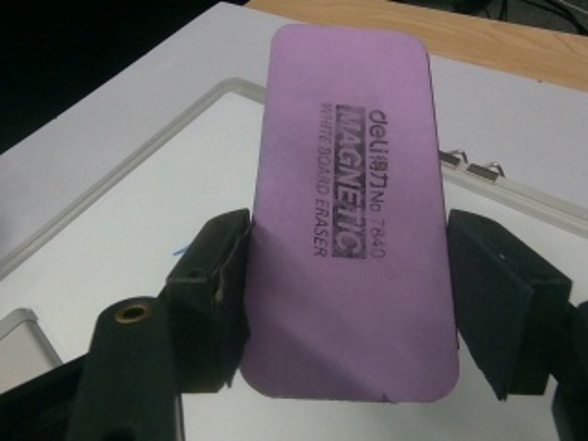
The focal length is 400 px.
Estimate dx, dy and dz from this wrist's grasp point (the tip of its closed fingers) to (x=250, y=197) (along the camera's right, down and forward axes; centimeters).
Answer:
(-4.3, -2.3, 17.1)

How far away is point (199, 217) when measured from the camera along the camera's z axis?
0.285 metres

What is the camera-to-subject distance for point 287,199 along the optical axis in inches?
3.82

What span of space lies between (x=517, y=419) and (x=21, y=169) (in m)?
0.455

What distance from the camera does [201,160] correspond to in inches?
12.65

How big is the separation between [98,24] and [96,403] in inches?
23.97

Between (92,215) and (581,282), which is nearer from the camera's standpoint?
(581,282)

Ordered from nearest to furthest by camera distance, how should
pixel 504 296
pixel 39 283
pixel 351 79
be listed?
1. pixel 504 296
2. pixel 351 79
3. pixel 39 283

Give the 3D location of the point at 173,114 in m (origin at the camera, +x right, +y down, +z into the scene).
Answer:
(-0.116, -0.102, 0.389)

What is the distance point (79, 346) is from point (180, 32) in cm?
39.6

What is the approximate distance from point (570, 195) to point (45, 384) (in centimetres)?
26.4

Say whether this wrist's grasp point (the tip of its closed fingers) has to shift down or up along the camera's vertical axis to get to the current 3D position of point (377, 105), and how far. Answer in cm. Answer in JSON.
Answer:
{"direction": "up", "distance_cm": 3.8}

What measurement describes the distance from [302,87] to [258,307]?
6.3 centimetres

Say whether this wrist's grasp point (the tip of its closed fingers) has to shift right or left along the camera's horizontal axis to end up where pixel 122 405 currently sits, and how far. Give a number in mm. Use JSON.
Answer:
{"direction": "left", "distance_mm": 33}

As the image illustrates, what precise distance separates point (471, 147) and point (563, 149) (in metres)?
0.055

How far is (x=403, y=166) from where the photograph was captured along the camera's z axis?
9.9 cm

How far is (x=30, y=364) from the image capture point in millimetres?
241

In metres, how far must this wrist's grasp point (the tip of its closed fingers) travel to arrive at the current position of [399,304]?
0.029

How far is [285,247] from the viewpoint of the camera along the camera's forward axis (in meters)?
0.093

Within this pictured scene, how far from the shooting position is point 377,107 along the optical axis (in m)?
0.109

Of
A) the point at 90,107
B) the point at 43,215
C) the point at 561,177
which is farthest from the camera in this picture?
the point at 90,107

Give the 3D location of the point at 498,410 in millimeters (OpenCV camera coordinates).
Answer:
(90, 83, 170)

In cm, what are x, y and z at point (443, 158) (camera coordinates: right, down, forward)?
(9.7, -4.0, 25.4)

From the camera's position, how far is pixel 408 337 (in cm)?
8.6

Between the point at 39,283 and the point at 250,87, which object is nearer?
the point at 39,283

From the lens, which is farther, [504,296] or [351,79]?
[351,79]

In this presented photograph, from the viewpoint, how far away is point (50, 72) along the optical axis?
1.648 ft
